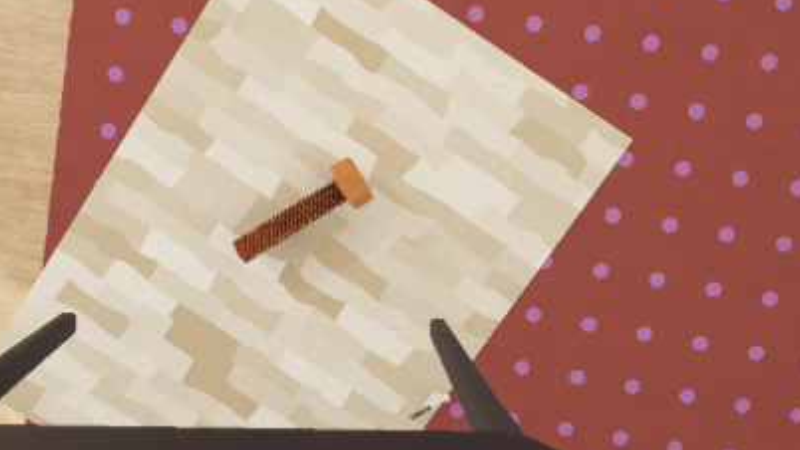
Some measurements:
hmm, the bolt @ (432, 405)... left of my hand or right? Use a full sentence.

The side of the gripper that the bolt @ (432, 405) is on is the right.

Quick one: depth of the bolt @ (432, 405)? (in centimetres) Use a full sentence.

The distance from the camera to the bolt @ (432, 405) is 33.2 centimeters.

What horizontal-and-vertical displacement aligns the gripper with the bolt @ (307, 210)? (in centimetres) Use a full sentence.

Along its own axes, the gripper should go toward the bolt @ (307, 210) by 0.9 centimeters to the right and 0.4 centimeters up.

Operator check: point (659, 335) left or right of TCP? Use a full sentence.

The side of the gripper that point (659, 335) is on is the right.

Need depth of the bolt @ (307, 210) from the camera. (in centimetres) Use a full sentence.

The bolt @ (307, 210) lies at roughly 30.8 centimeters from the camera.

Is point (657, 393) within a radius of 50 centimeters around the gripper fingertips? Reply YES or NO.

YES

